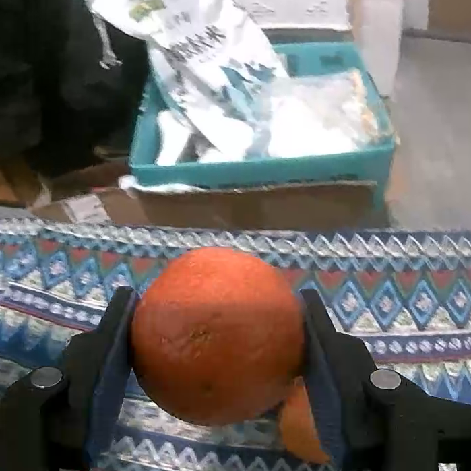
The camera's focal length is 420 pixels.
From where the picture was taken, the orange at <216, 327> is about 9 cm away.
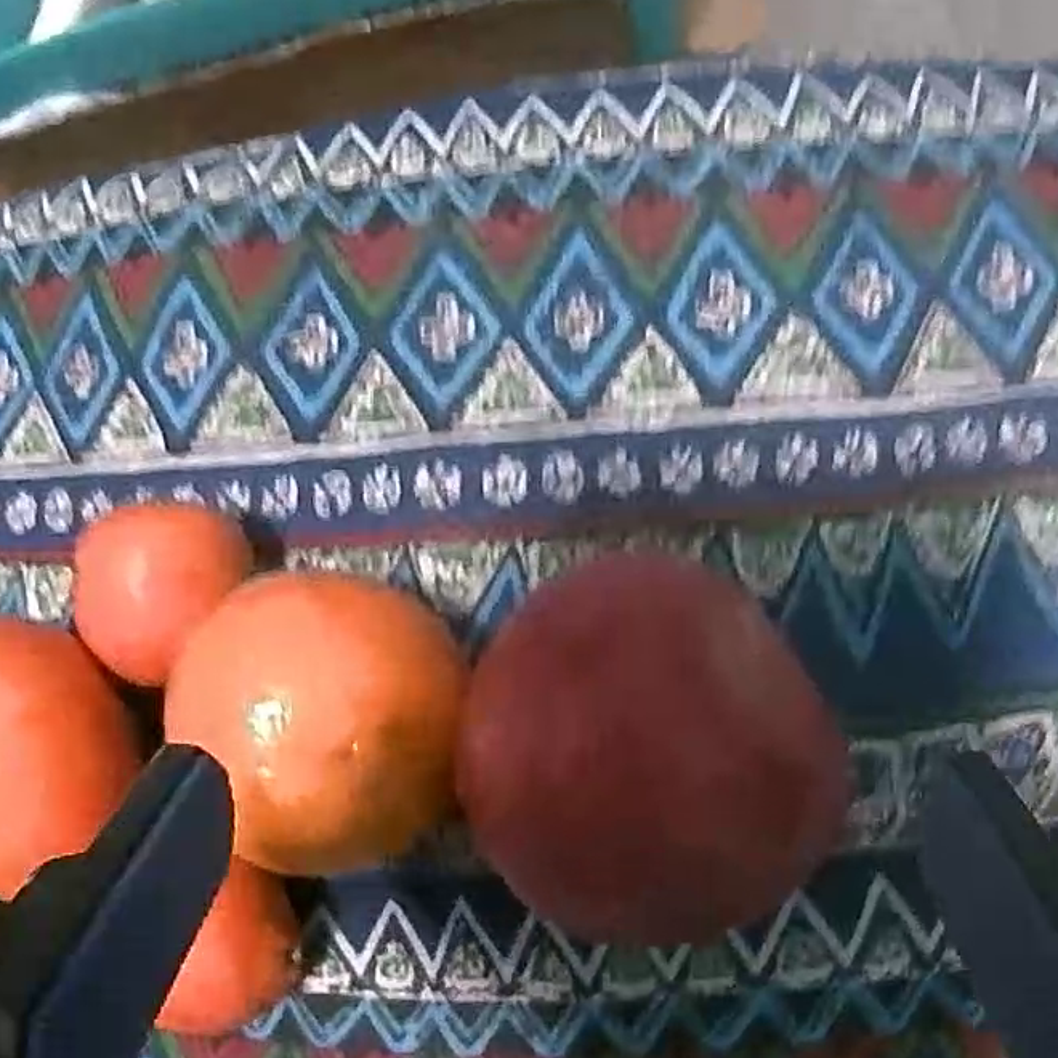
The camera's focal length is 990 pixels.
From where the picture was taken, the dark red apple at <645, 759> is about 15 cm away.
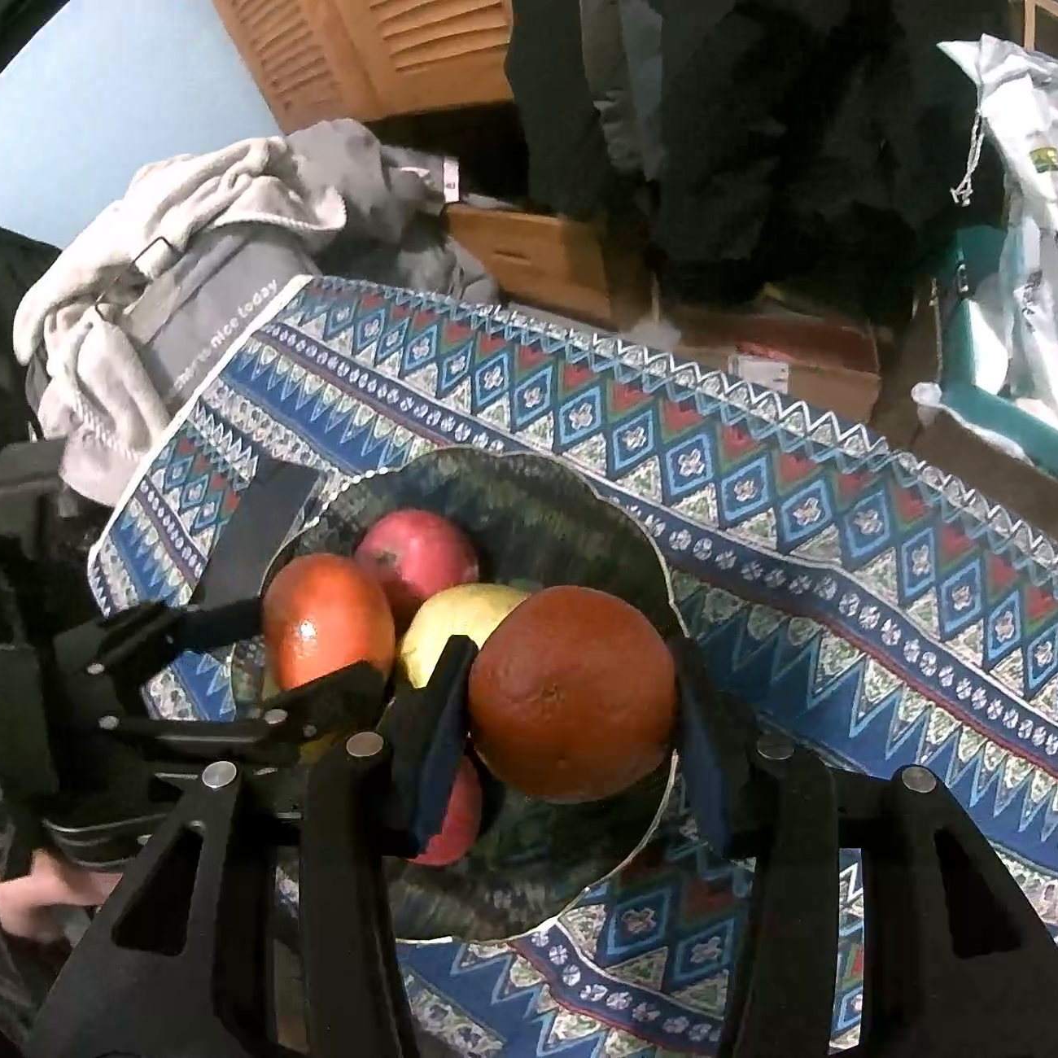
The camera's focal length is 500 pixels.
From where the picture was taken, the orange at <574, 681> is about 9 cm away.
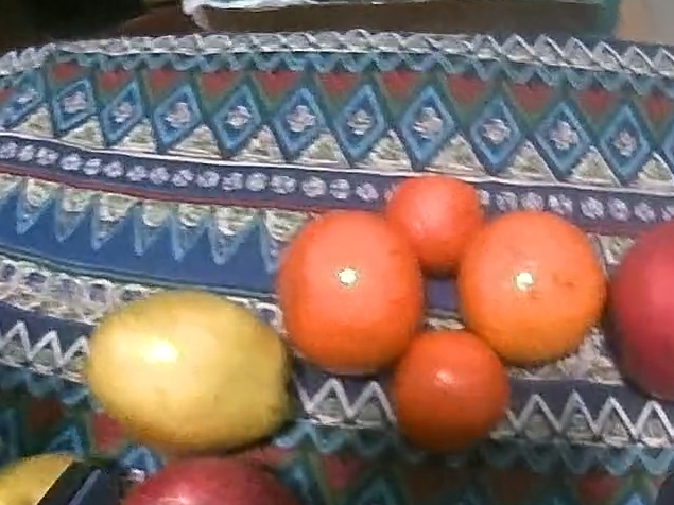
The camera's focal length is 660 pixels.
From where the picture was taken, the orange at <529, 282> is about 25 cm away.
